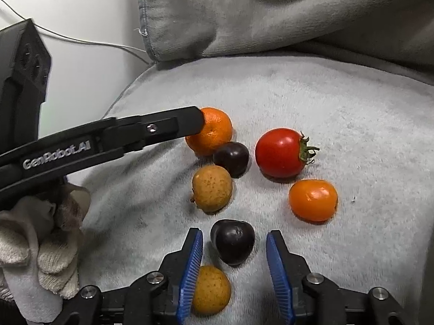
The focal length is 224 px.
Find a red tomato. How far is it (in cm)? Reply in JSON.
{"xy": [281, 156], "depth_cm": 12.9}
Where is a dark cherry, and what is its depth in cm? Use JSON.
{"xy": [232, 245], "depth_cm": 11.3}
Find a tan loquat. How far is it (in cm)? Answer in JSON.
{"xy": [210, 289], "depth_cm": 10.2}
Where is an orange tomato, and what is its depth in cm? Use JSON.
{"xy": [312, 201], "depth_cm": 11.2}
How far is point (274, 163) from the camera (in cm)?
13.2
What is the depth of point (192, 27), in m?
0.240
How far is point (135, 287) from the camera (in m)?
0.070
